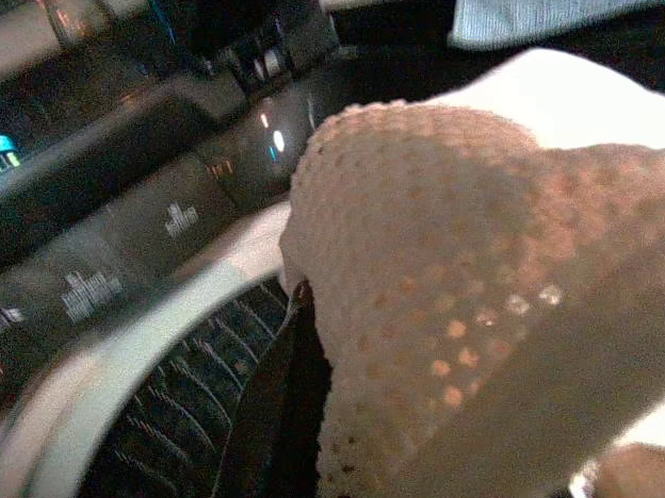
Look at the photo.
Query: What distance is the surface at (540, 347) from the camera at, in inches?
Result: 2.1 inches
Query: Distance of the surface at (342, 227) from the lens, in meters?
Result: 0.070 meters
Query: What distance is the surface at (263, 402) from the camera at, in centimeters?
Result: 6.6 centimeters
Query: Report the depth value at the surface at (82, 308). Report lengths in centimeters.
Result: 30.2 centimeters
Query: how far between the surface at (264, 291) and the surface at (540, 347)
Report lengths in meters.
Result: 0.412 meters
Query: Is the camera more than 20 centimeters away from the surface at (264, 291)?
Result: yes
